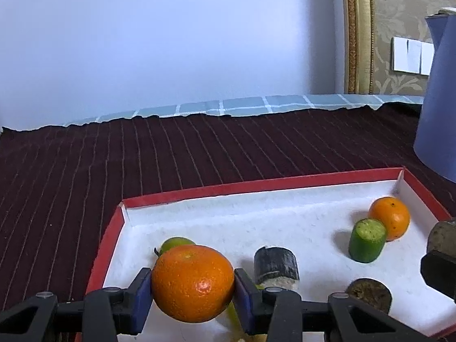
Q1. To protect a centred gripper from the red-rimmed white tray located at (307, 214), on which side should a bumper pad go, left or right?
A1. right

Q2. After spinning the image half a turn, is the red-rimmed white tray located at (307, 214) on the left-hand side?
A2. yes

